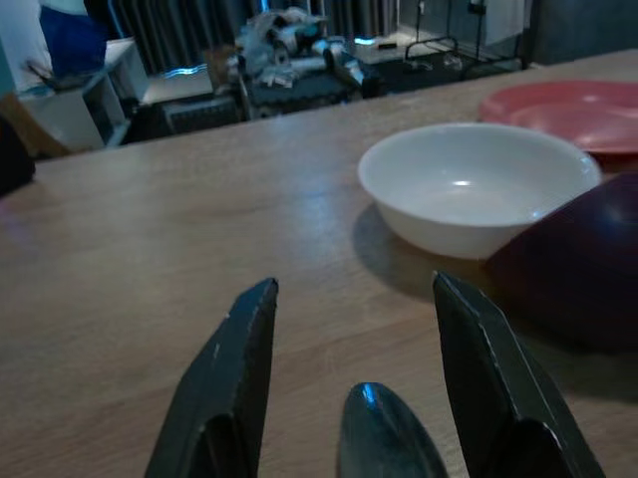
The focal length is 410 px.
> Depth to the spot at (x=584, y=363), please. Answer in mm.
197 mm
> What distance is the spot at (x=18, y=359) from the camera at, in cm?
24.7 cm
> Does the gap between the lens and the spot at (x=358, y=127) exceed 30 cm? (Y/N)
Y
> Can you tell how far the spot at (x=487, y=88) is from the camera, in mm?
549 mm
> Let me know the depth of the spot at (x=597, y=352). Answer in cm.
20.1 cm
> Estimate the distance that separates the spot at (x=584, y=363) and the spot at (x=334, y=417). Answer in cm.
12.1 cm
